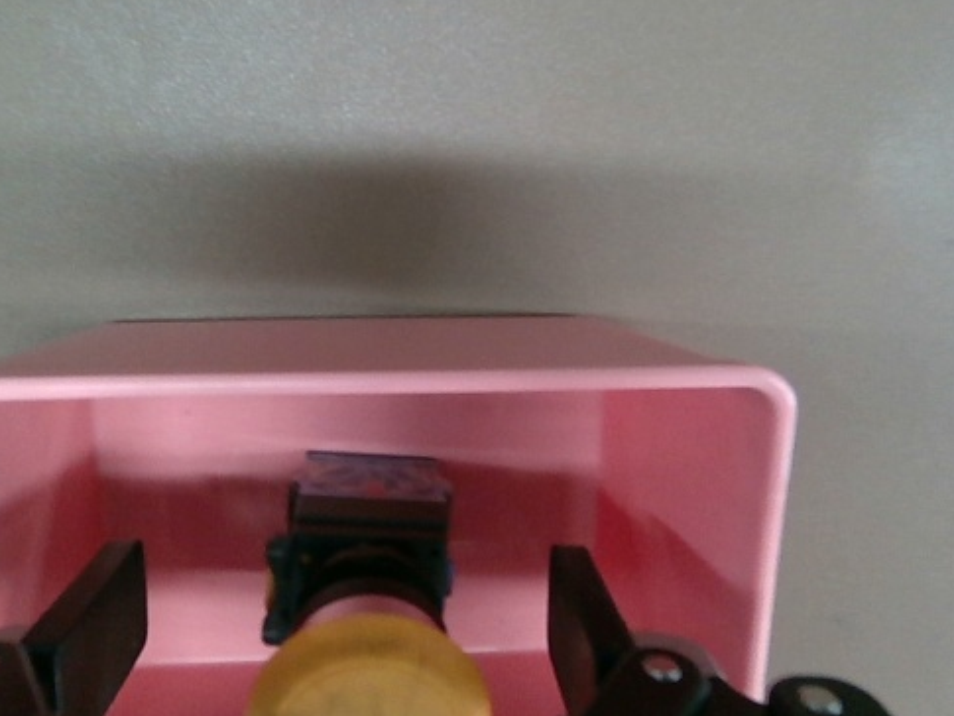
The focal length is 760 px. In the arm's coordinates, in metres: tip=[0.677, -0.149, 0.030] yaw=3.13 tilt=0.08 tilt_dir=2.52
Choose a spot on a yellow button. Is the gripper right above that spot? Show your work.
Yellow button: pixel (362, 689)
Spot straight below the gripper: (354, 571)
Offset right in the image ≈ 0.001 m
Offset up in the image ≈ 0.006 m (measured parallel to the ground, though from here the point appears below the landing spot)
Image right, in the arm's axes = (cos(yaw), sin(yaw)) = (cos(3.13), sin(3.13)) = (-1.000, 0.012)
Image up, in the arm's axes = (-sin(yaw), cos(yaw)) = (-0.012, -1.000)
Move = offset right * image right + offset up * image up = 0.001 * (-1.000, 0.012) + 0.006 * (-0.012, -1.000) = (-0.001, -0.006) m
Target = tip + move = (0.677, -0.149) + (-0.001, -0.006) = (0.676, -0.155) m
Distance to move = sqrt((-0.001)^2 + (-0.006)^2) = 0.006 m
Lined up (within 0.02 m)? 0.006 < 0.02, so yes
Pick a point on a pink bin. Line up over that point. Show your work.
Pink bin: pixel (577, 429)
Spot straight below the gripper: (354, 571)
Offset right in the image ≈ 0.058 m
Offset up in the image ≈ 0.018 m
Image right, in the arm's axes = (cos(yaw), sin(yaw)) = (cos(3.13), sin(3.13)) = (-1.000, 0.012)
Image up, in the arm's axes = (-sin(yaw), cos(yaw)) = (-0.012, -1.000)
Move = offset right * image right + offset up * image up = 0.058 * (-1.000, 0.012) + 0.018 * (-0.012, -1.000) = (-0.058, -0.017) m
Target = tip + move = (0.677, -0.149) + (-0.058, -0.017) = (0.619, -0.166) m
Distance to move = sqrt((-0.058)^2 + (-0.017)^2) = 0.060 m
Already lined up (within 0.02 m)? 0.060 >= 0.02, so no
